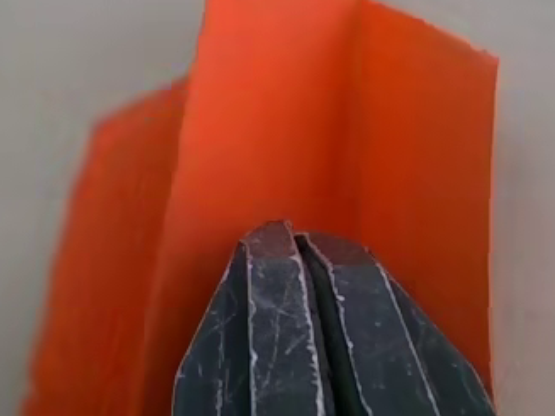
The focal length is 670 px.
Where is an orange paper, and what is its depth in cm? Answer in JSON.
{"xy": [326, 112], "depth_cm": 12.1}
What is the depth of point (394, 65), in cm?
12.9
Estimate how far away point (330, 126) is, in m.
0.12
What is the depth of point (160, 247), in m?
0.10
